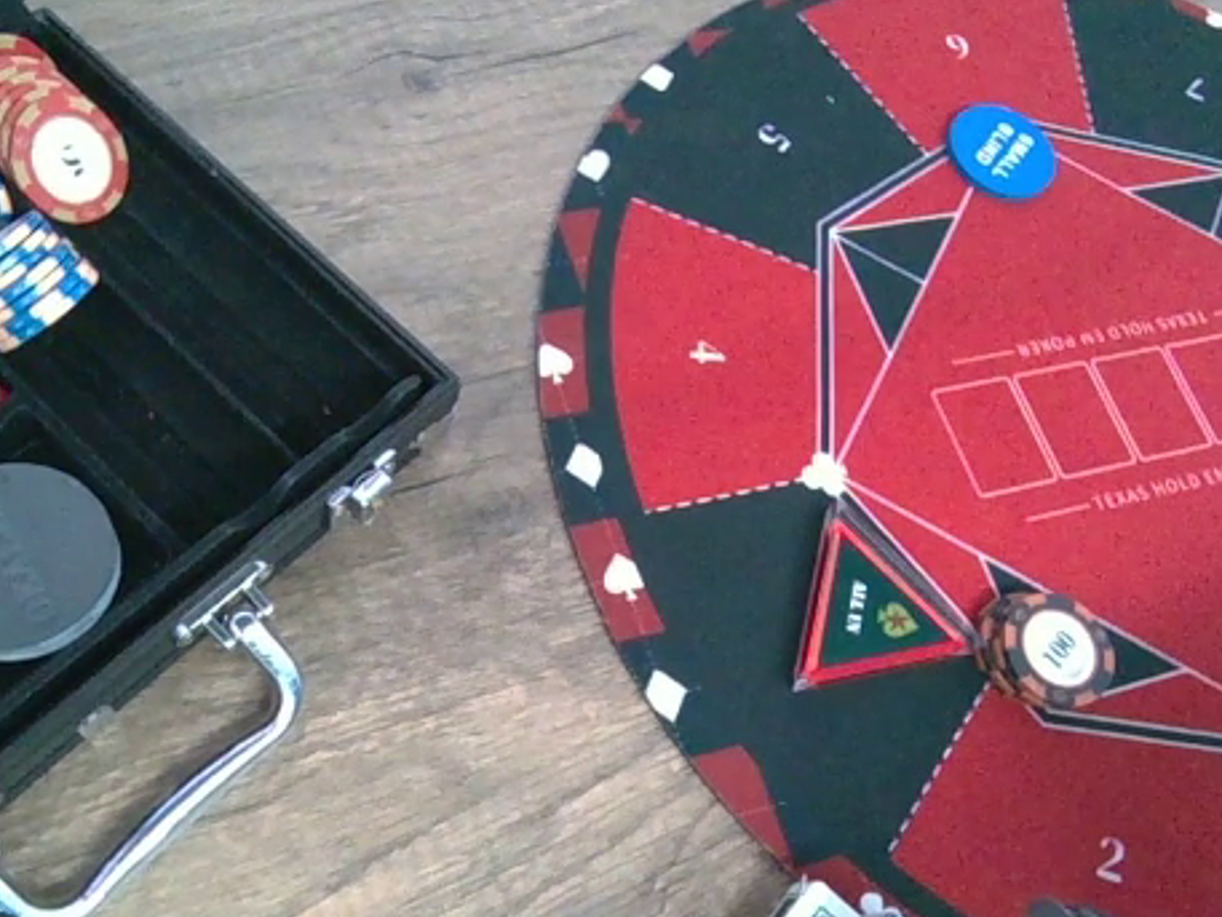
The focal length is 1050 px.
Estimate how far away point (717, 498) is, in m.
0.37
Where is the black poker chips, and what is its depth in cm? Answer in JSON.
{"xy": [1044, 648], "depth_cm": 34.9}
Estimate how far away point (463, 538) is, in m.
0.35
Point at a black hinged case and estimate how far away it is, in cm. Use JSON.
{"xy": [228, 314], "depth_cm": 35.4}
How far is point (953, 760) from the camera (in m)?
0.34
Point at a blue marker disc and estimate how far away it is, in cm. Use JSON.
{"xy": [1006, 145], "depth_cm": 44.5}
